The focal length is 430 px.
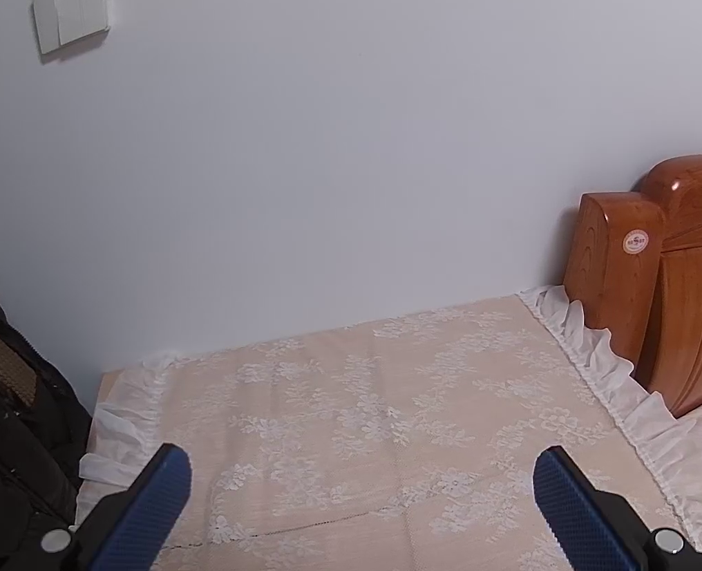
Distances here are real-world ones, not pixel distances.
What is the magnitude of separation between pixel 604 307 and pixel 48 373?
72.9 cm

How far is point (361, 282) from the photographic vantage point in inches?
23.16

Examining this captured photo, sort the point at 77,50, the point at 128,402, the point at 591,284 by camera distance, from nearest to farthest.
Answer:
the point at 77,50, the point at 128,402, the point at 591,284

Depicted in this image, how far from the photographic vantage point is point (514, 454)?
41.2 centimetres

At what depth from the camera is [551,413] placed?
1.490ft

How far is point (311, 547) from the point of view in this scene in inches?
13.45

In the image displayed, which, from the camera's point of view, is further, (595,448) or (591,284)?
(591,284)

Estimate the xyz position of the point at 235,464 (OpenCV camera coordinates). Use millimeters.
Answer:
(-129, 193, 426)

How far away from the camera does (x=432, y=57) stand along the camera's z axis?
1.472ft

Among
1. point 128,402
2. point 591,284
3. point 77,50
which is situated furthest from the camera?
point 591,284

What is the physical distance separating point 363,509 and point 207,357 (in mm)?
319

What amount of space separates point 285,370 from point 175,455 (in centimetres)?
45.6

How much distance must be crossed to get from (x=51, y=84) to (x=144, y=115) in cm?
13.1

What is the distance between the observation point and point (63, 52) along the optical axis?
1.130ft

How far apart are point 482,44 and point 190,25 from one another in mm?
336

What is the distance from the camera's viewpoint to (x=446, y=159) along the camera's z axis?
0.521 meters

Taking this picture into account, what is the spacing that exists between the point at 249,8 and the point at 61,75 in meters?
0.223

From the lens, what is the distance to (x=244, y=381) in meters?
0.533

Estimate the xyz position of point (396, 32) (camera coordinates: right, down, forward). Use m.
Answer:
(0.050, -0.292, 0.427)

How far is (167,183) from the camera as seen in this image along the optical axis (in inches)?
18.09

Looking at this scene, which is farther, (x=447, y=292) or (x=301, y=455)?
(x=447, y=292)

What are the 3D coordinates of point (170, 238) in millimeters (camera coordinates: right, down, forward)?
(-223, -63, 495)

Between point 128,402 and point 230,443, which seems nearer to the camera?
point 230,443
